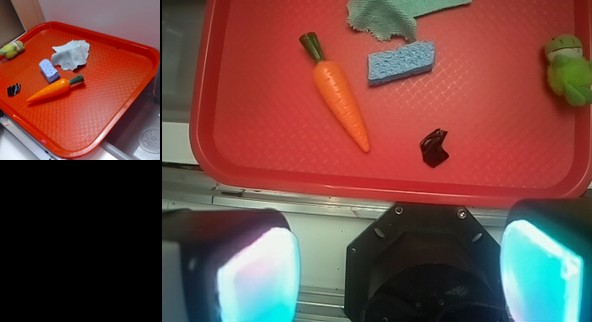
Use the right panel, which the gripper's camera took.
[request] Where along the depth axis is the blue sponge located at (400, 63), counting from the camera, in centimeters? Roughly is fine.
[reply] 27 centimeters.
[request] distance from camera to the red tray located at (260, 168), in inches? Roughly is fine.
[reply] 11 inches.
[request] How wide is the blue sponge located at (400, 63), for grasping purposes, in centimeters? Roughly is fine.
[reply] 3 centimeters.
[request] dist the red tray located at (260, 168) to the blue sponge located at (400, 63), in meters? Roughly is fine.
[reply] 0.18 meters.
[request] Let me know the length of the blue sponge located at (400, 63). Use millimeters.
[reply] 66 millimeters.
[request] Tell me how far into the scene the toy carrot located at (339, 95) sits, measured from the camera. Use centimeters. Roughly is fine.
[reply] 27 centimeters.
